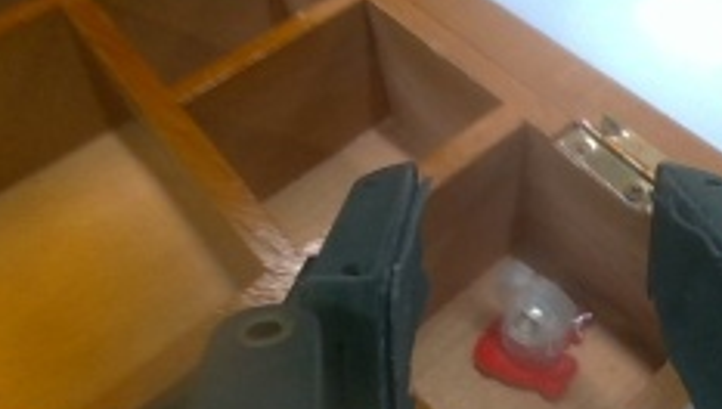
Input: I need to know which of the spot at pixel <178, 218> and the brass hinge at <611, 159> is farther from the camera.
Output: I'd go with the spot at pixel <178, 218>.
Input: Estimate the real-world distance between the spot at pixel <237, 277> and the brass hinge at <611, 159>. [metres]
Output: They're about 0.107 m apart.
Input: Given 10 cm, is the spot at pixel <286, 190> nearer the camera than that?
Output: no
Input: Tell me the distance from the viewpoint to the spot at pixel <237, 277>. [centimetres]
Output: Looks like 19.3 cm.
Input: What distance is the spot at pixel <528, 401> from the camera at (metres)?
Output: About 0.158 m from the camera.
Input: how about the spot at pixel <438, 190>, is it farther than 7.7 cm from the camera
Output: yes
